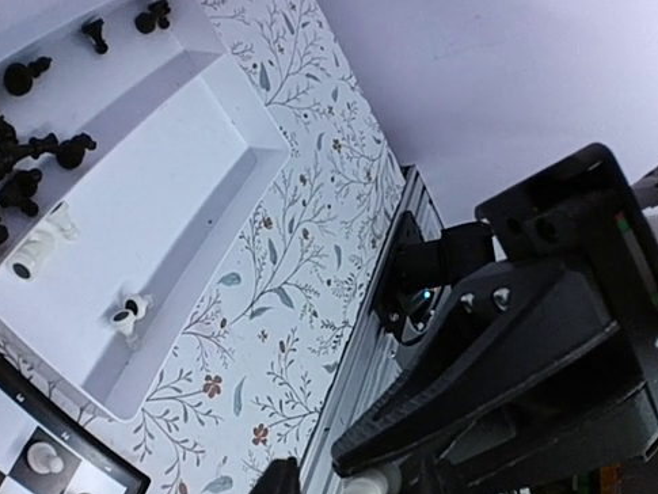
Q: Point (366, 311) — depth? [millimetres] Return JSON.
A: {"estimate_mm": 525}
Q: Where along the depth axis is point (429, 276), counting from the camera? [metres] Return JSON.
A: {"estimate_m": 0.569}
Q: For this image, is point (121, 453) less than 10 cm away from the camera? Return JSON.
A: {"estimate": false}
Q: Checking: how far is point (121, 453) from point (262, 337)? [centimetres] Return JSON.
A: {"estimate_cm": 15.6}
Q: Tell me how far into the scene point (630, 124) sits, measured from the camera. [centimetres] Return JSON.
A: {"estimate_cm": 58.2}
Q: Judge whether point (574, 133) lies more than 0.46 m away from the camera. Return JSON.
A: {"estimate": true}
